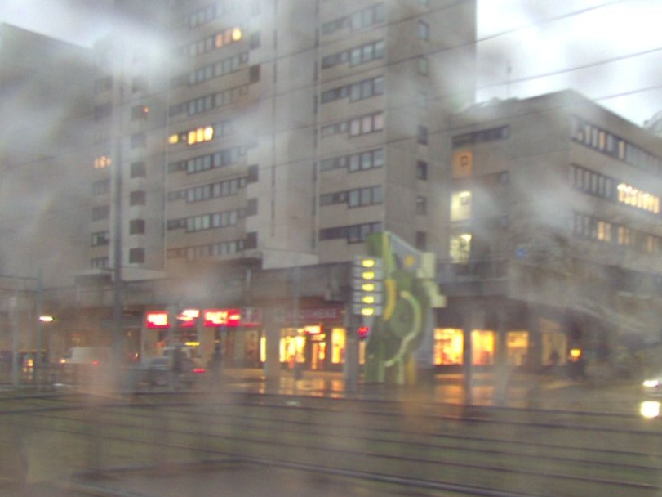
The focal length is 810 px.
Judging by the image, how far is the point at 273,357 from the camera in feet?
175

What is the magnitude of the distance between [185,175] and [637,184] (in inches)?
1657

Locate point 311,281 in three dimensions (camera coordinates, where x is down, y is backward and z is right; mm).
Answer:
(1915, -48650, -1079)

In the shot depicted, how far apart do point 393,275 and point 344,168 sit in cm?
2275

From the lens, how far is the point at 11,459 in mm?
10718

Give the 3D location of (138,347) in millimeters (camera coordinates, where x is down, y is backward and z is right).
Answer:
(8651, -74104, -17111)

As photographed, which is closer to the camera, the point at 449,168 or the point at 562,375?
the point at 562,375

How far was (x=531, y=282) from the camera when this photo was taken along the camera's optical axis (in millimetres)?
41329

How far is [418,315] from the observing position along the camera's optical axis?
4313cm

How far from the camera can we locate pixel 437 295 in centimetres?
4244

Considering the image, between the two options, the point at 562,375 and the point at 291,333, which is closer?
the point at 562,375

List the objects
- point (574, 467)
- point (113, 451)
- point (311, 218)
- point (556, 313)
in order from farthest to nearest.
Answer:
point (311, 218)
point (556, 313)
point (113, 451)
point (574, 467)

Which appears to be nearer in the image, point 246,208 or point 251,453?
point 251,453

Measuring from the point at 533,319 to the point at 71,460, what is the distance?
48.8 meters

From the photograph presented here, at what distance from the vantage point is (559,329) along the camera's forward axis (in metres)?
58.0

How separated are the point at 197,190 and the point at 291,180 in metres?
17.6

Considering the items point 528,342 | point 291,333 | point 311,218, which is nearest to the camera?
point 528,342

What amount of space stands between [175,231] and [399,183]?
27.4 metres

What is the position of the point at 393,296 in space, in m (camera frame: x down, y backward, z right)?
(2.53, -44.46, 3.52)

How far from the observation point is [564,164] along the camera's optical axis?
60.7m

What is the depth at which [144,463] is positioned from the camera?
10.8 m

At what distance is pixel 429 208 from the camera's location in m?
66.4

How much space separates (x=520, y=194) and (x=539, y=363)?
45.1 feet
